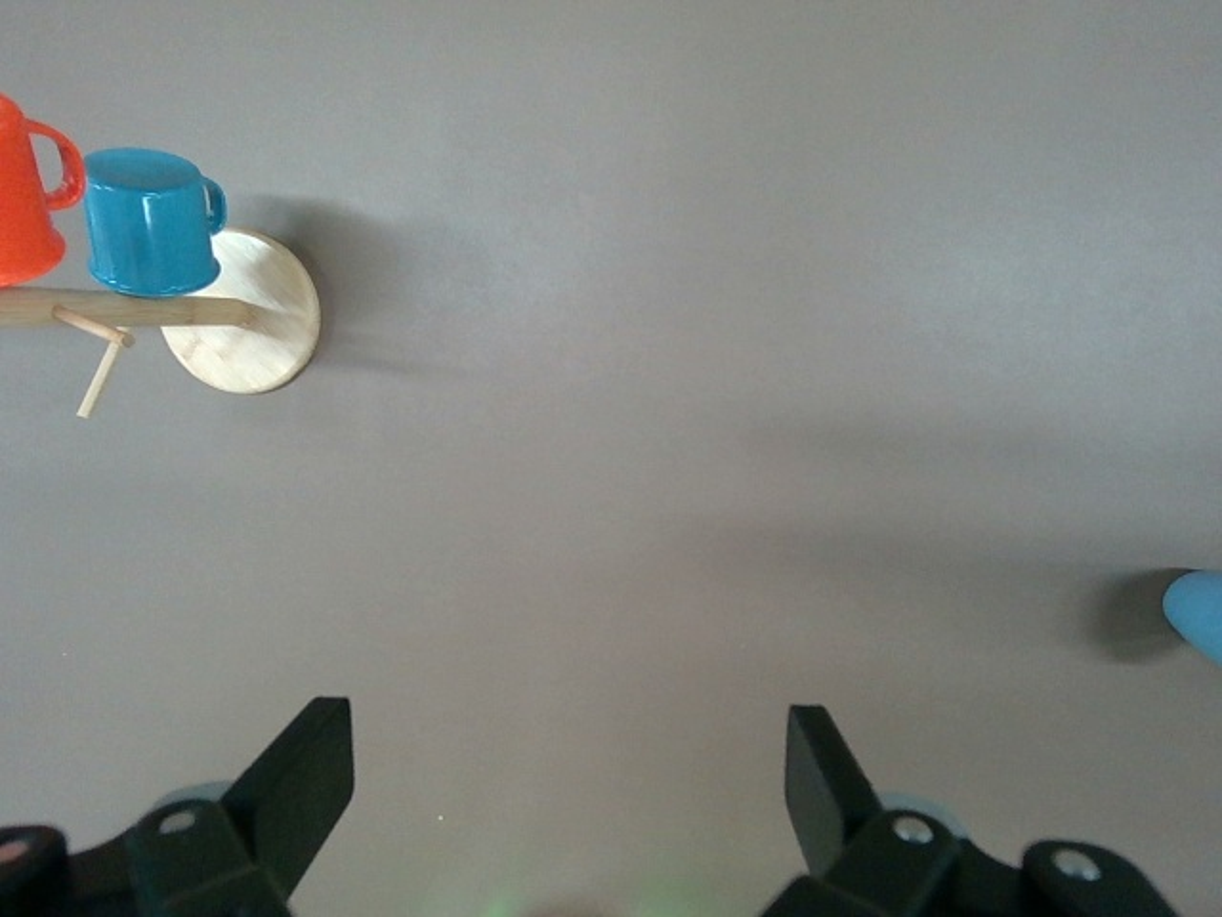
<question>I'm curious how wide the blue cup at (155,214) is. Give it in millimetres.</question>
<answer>roughly 84 millimetres</answer>
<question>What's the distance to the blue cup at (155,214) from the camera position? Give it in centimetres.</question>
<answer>roughly 44.3 centimetres</answer>
